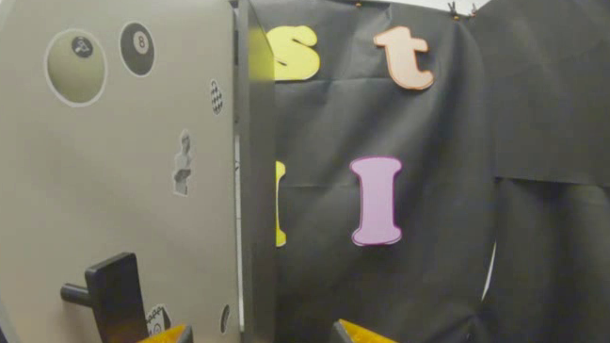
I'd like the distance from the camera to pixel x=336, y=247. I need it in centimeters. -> 95 centimeters
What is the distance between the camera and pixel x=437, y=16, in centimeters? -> 97 centimeters
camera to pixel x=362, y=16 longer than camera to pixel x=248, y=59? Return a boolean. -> True
